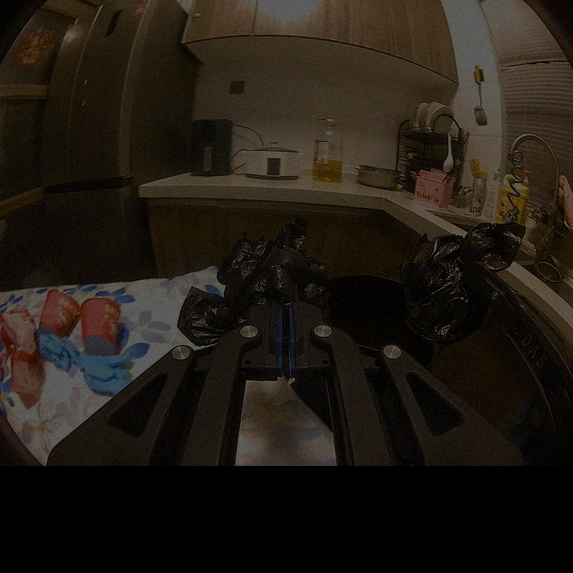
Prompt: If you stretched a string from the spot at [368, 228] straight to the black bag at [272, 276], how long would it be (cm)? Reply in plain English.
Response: 79.7 cm

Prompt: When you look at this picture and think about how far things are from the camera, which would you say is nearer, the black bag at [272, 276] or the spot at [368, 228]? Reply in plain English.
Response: The black bag at [272, 276] is nearer.

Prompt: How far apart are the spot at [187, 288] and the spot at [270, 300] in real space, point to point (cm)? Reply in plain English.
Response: Close to 40.1 cm.

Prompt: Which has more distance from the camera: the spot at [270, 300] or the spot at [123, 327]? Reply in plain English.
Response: I'd go with the spot at [123, 327].

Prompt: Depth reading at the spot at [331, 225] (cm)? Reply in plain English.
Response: Estimated at 82.3 cm.

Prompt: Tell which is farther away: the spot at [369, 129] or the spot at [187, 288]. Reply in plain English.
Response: The spot at [369, 129], by depth.

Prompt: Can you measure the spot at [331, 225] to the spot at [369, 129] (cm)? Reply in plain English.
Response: 79.5 cm or so.

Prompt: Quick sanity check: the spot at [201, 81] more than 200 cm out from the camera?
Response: Nope

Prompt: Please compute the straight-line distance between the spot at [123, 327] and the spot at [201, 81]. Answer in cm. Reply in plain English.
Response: That's roughly 139.0 cm.

